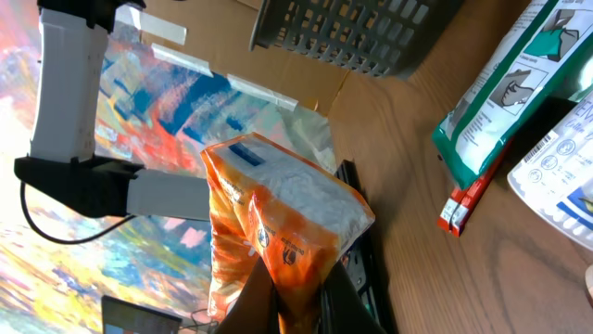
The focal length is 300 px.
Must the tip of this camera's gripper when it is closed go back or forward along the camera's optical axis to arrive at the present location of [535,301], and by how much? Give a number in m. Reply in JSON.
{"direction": "forward", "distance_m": 0.131}

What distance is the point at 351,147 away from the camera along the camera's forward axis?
0.69 m

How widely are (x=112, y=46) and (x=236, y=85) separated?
379 mm

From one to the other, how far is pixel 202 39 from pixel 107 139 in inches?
20.40

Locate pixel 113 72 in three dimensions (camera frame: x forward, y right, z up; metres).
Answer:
(0.930, -0.562, 0.289)

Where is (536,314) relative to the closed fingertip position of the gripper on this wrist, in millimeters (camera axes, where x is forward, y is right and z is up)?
(128, 181, -76)

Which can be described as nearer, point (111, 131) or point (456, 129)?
point (456, 129)

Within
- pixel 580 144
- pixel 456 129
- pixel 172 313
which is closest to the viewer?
pixel 580 144

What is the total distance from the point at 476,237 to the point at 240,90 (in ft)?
2.66

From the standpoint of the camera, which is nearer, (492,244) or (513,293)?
(513,293)

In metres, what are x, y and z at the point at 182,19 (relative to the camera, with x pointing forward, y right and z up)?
(0.830, -0.310, 0.404)

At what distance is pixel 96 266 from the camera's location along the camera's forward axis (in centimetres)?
149.9

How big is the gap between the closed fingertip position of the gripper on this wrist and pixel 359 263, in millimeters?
362

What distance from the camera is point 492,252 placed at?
0.891 feet

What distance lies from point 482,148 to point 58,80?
18.72 inches

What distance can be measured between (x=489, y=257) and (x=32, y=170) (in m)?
0.51

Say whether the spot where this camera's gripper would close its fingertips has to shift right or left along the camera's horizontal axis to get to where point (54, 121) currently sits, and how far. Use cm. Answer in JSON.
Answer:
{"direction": "left", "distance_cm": 29.6}

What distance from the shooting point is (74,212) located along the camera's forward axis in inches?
50.29

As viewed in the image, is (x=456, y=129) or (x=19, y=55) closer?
(x=456, y=129)

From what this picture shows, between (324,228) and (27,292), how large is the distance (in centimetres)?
223.0

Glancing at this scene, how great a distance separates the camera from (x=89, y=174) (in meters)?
0.38

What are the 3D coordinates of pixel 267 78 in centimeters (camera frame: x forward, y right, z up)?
(92.3, -8.1, 26.8)

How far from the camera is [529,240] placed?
0.801ft

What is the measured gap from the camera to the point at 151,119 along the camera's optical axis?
1.01 m

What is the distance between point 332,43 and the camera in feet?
1.58

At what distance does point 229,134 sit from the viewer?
104.2cm

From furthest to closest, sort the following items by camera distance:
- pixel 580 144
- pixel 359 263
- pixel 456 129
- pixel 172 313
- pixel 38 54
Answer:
pixel 172 313
pixel 38 54
pixel 359 263
pixel 456 129
pixel 580 144
